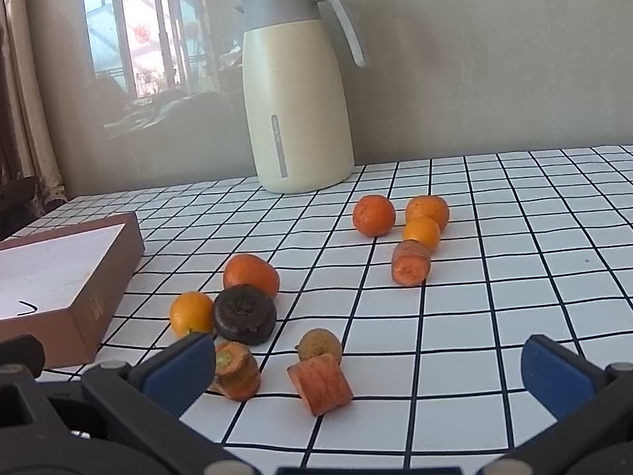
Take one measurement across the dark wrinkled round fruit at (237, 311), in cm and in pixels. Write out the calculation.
True size ≈ 4.3 cm
Edge pixels: (213, 305), (276, 323)
Apparent size = √((276 − 213)² + (323 − 305)²) = 66 px
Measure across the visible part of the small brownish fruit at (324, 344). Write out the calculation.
True size ≈ 2.4 cm
Edge pixels: (298, 344), (341, 345)
Apparent size = √((341 − 298)² + (345 − 344)²) = 43 px
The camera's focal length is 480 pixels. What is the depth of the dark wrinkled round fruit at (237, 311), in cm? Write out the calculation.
Depth = focal length × true size / apparent size = 480 × 4.3 / 66 = 31.3 cm
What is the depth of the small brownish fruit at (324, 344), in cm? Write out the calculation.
Depth = focal length × true size / apparent size = 480 × 2.4 / 43 = 26.8 cm
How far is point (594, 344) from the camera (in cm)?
24.6
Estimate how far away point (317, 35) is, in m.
0.55
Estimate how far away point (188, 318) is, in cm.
29.3
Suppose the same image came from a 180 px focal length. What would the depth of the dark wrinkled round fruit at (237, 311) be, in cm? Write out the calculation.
Depth = focal length × true size / apparent size = 180 × 4.3 / 66 = 11.7 cm
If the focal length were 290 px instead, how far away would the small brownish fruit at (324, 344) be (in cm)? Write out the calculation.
Depth = focal length × true size / apparent size = 290 × 2.4 / 43 = 16.2 cm
